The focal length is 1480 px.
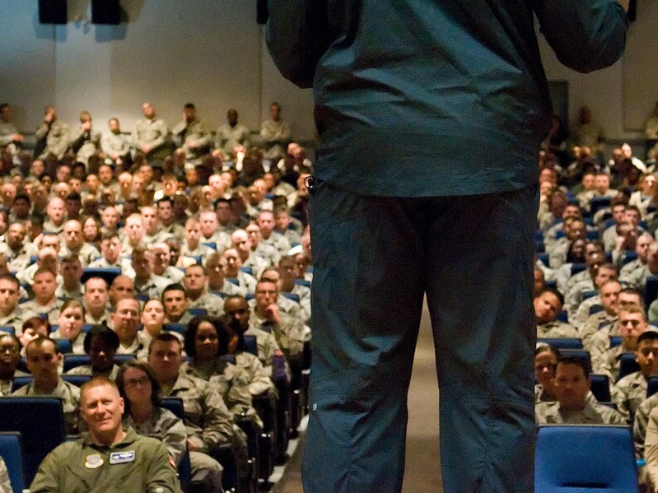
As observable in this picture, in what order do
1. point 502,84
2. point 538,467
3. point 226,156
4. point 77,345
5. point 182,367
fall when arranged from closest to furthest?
point 502,84 → point 538,467 → point 182,367 → point 77,345 → point 226,156

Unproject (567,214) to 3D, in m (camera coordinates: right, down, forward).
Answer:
(1.97, -0.26, 12.10)

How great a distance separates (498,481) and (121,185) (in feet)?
41.7

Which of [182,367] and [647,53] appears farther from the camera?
[647,53]

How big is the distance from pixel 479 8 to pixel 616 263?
8875 mm

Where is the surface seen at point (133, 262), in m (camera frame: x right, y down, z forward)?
(-1.38, 0.11, 10.56)

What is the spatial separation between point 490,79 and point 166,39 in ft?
62.1

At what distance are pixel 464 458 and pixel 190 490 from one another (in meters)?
3.79

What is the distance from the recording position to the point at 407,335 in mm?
2262

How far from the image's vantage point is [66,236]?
36.2ft

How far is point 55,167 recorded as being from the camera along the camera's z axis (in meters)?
17.0

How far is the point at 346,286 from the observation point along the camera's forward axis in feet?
7.30

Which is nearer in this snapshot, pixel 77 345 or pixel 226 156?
pixel 77 345

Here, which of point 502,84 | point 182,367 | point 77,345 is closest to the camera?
point 502,84

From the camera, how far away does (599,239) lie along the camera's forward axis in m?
12.8

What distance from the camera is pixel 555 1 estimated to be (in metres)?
2.16

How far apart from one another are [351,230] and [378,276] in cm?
8

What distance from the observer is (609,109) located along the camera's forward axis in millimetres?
20320

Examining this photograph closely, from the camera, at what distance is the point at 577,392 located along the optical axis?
615 centimetres

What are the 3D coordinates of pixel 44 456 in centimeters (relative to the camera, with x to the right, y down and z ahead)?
(-108, 80, 578)

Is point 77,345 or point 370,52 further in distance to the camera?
point 77,345

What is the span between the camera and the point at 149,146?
65.3 ft

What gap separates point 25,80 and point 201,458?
15231 mm
